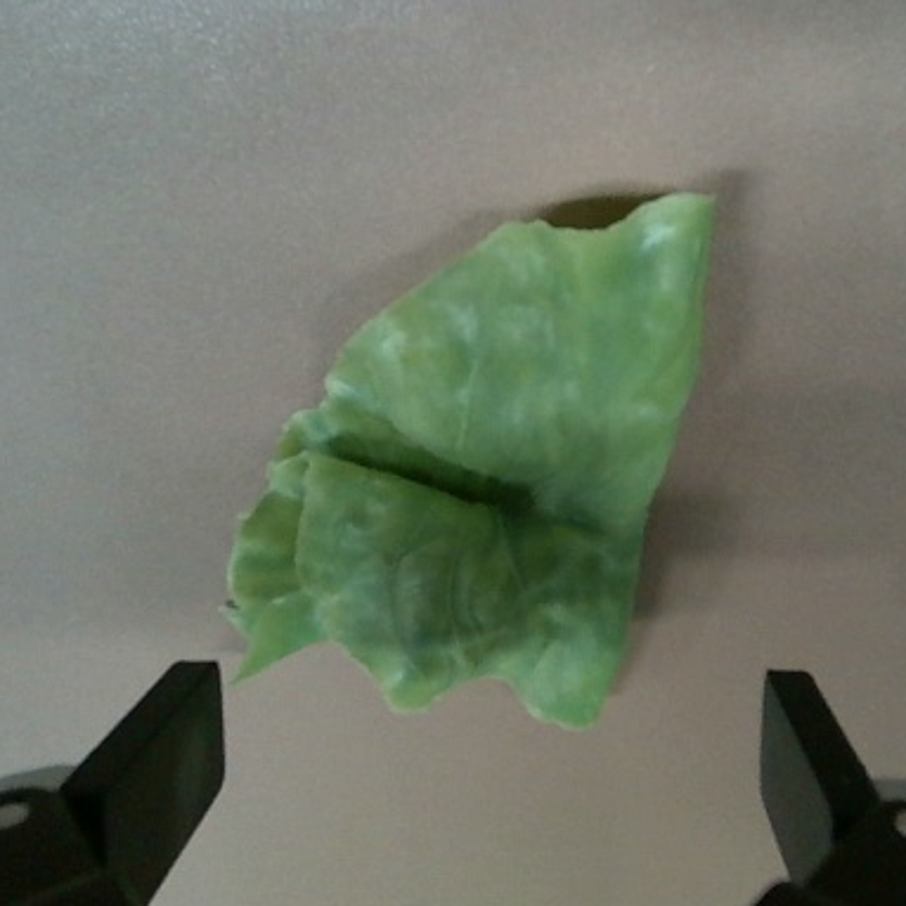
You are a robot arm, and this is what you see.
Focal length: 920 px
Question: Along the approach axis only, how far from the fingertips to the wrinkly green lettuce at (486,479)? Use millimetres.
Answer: Around 8 mm

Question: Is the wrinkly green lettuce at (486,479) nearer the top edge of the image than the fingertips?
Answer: Yes

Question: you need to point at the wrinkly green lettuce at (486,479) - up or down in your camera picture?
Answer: Up

